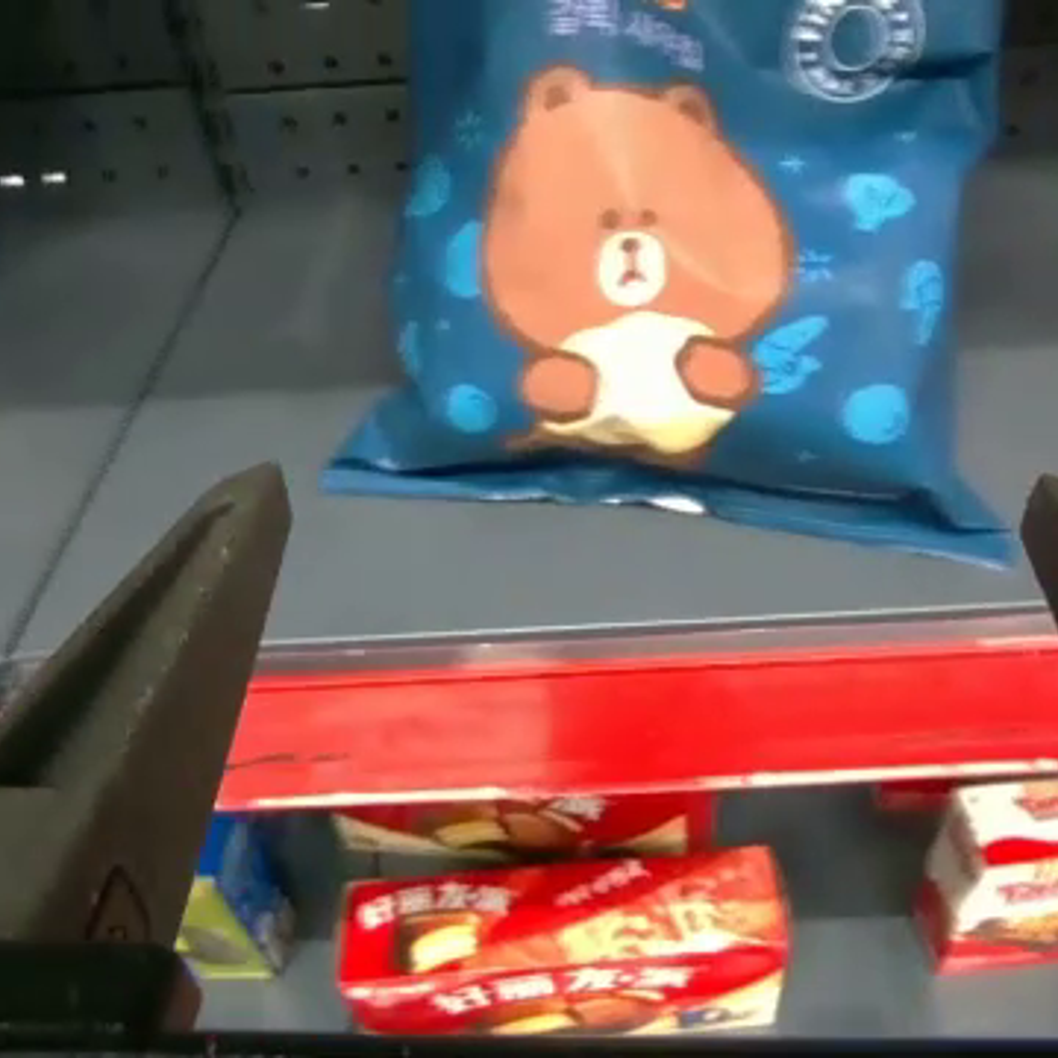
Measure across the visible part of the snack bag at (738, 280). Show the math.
Actual size ≈ 14.5 cm
Endpoints: (392, 280), (950, 280)
Size in pixels = 950 - 392 = 558 px
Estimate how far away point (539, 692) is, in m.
0.245
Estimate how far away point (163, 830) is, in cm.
8.6
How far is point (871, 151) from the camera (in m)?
0.243
